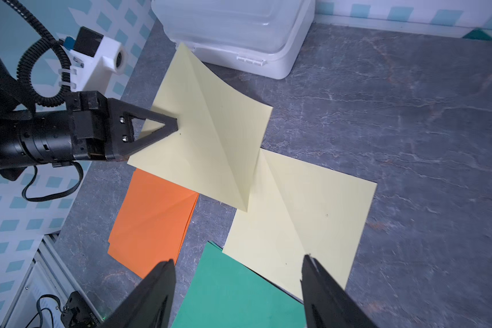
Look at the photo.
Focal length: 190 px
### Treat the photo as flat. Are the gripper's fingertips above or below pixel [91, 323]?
above

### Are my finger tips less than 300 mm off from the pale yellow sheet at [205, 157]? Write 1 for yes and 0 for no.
1

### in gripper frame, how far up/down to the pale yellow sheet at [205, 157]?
22 mm down

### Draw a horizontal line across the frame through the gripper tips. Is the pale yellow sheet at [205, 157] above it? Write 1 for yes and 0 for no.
1

